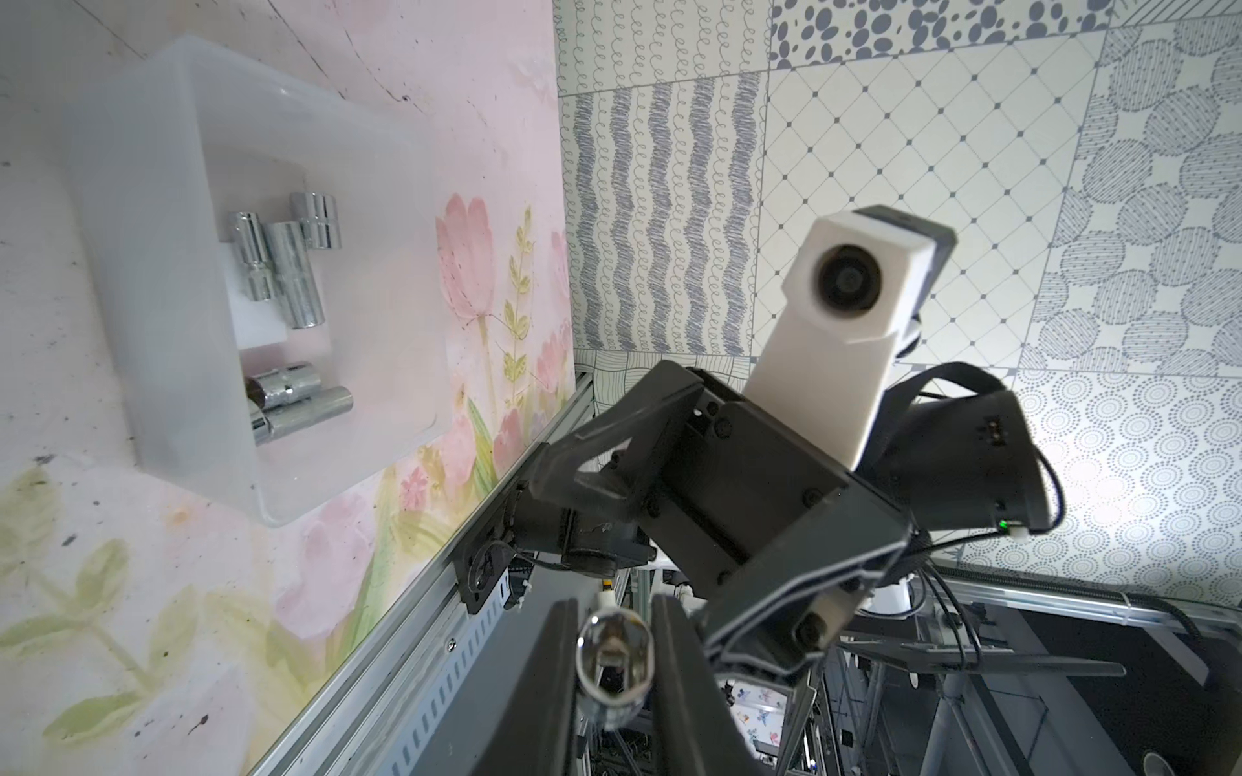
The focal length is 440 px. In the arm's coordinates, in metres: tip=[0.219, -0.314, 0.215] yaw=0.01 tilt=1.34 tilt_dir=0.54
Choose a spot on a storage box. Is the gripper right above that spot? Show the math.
Storage box: at (100, 167)
Where the gripper would land: (40, 545)
Gap right in the picture: about 0.000 m
Gap up in the picture: about 0.120 m
Picture right, in the arm's axes = (cos(yaw), sin(yaw)) = (cos(0.01), sin(0.01)) = (1.000, 0.010)
Picture up, in the arm's axes = (-sin(yaw), cos(yaw)) = (-0.010, 1.000)
Move = gap right * picture right + gap up * picture up = 0.000 * (1.000, 0.010) + 0.120 * (-0.010, 1.000) = (-0.001, 0.120) m
Target = tip + move = (0.219, -0.314) + (-0.001, 0.120) = (0.218, -0.194) m
Distance to move = sqrt((-0.001)^2 + 0.120^2) = 0.120 m
Lined up (within 0.02 m)? 0.120 >= 0.02, so no
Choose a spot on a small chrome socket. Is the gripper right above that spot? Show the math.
Small chrome socket: at (613, 657)
Where the gripper would land: (40, 545)
Gap right in the picture: about -0.019 m (measured in the arm's xy plane; from this camera angle, the point appears right of the landing spot)
Gap up in the picture: about 0.004 m
Picture right, in the arm's axes = (cos(yaw), sin(yaw)) = (cos(0.01), sin(0.01)) = (1.000, 0.010)
Picture up, in the arm's axes = (-sin(yaw), cos(yaw)) = (-0.010, 1.000)
Move = gap right * picture right + gap up * picture up = -0.019 * (1.000, 0.010) + 0.004 * (-0.010, 1.000) = (-0.019, 0.004) m
Target = tip + move = (0.219, -0.314) + (-0.019, 0.004) = (0.200, -0.310) m
Distance to move = sqrt((-0.019)^2 + 0.004^2) = 0.019 m
Lined up (within 0.02 m)? 0.019 < 0.02, so yes
